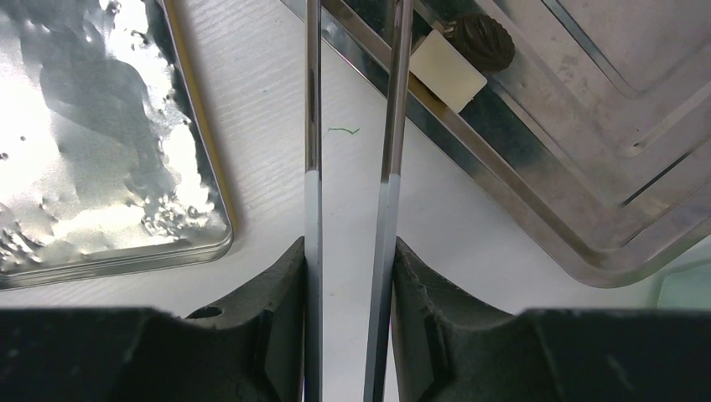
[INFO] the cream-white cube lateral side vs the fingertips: right
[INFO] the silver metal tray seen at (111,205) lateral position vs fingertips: left: 14 cm
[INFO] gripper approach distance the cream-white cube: 8 cm
